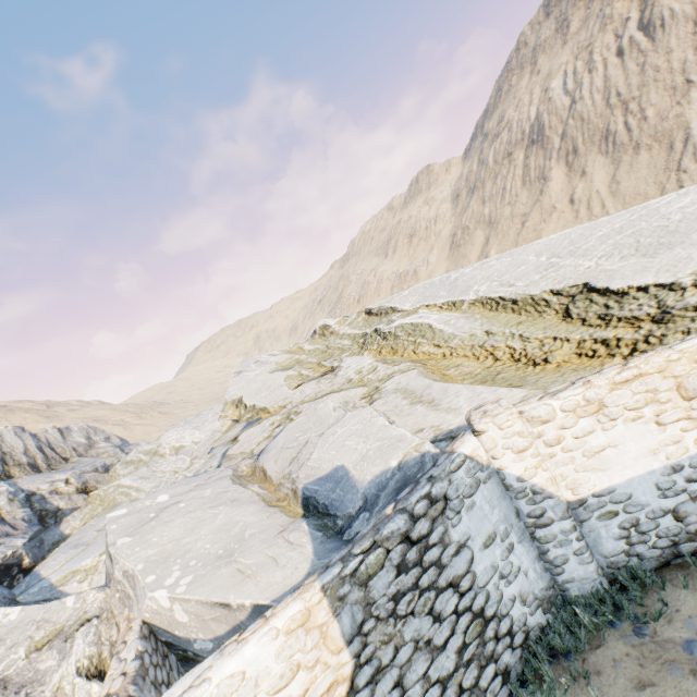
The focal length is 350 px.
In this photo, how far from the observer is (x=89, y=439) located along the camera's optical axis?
26.4 m

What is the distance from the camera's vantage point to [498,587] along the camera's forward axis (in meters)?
5.00

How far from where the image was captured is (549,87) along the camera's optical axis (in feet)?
162

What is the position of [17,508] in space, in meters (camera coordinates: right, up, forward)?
(-13.15, -6.35, 13.87)

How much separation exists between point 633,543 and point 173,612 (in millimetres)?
7080

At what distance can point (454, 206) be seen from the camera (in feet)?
232

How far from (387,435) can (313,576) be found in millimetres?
2606

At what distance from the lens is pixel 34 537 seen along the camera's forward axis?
12.2 meters

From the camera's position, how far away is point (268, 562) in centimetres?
542

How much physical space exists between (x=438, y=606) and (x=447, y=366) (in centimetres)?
643

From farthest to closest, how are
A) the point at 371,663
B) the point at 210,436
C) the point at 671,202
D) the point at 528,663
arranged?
the point at 210,436 → the point at 671,202 → the point at 528,663 → the point at 371,663

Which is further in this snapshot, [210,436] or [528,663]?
[210,436]

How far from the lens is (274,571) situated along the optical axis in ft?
17.1

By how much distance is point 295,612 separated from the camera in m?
3.88

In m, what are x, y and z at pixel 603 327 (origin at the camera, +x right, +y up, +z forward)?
(5.99, 0.50, 8.17)

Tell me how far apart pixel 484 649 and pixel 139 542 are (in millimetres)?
5841

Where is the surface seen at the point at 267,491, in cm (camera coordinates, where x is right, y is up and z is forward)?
(-170, -301, 732)

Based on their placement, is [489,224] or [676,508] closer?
[676,508]

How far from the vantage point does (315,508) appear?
6.28 metres

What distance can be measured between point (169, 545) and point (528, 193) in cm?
5332

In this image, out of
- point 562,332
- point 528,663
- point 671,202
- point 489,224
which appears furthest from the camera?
point 489,224

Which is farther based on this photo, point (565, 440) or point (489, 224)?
point (489, 224)

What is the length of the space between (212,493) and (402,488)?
426 cm
